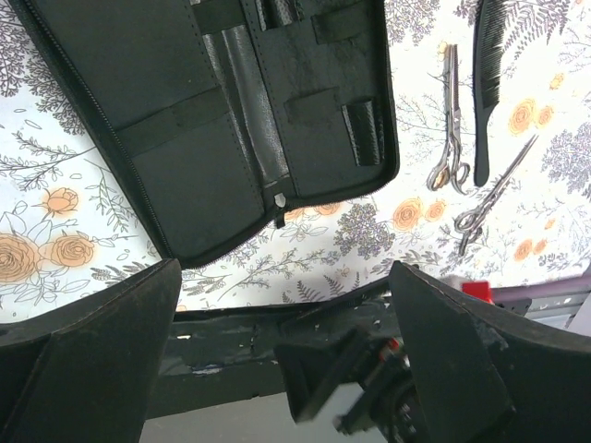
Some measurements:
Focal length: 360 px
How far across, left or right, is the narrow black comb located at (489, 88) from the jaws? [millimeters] 203 mm to the right.
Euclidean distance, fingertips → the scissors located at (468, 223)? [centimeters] 37.1 cm.
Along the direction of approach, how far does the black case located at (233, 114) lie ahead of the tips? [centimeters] 14.6 cm.
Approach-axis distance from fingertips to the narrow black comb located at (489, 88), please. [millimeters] 257 mm.
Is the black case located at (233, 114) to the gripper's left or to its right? Left.
